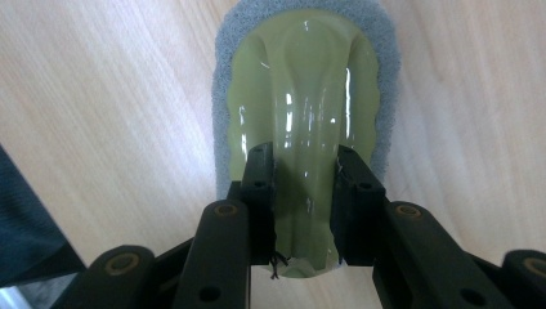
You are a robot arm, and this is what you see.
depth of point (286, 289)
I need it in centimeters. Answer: ~19.8 centimeters
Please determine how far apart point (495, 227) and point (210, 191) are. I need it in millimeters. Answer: ~192 millimeters
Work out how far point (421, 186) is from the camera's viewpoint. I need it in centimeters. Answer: ~17.9 centimeters
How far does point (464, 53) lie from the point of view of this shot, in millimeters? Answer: ~157 millimeters
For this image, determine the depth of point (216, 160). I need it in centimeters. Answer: ~16.9 centimeters
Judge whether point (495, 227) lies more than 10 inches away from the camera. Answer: No
